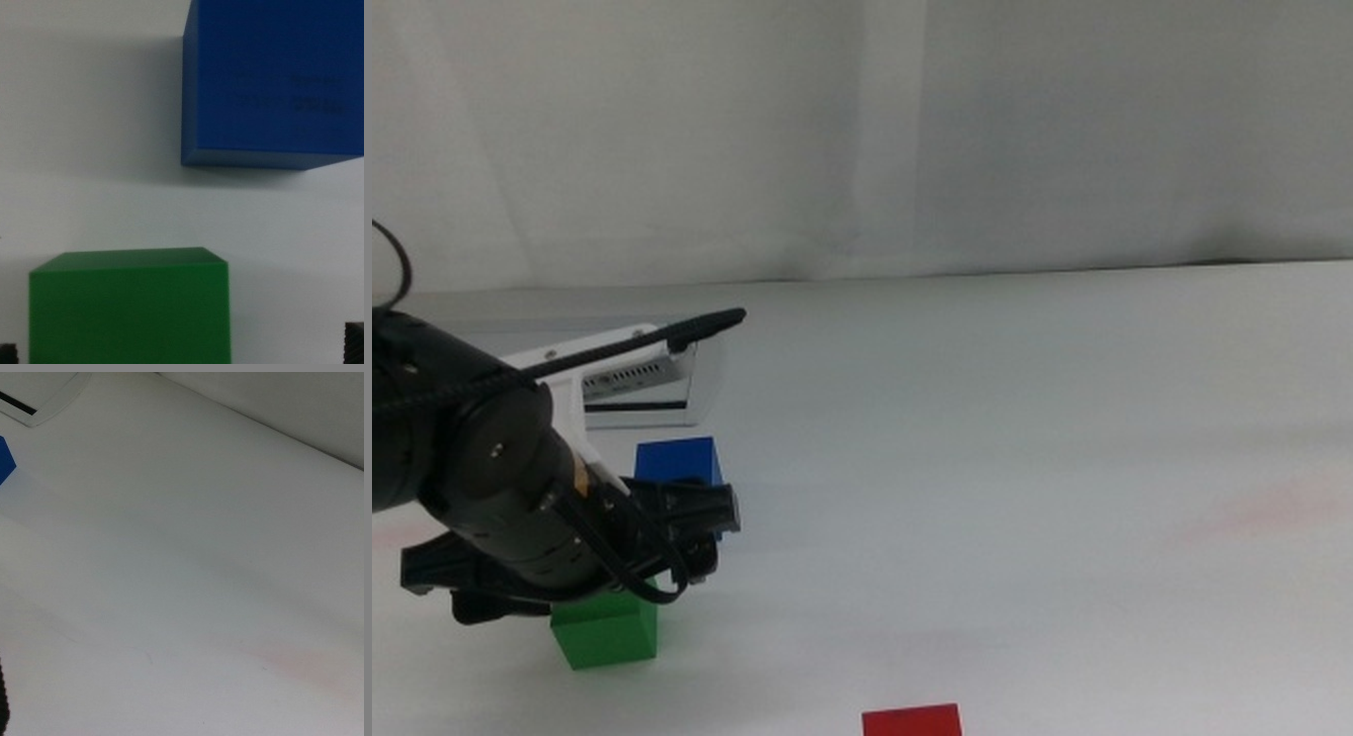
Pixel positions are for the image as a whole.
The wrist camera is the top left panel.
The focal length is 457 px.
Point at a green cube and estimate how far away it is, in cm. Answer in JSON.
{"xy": [130, 304], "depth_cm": 11.2}
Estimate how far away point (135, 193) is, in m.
0.16
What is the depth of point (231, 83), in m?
0.12
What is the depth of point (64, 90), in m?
0.16
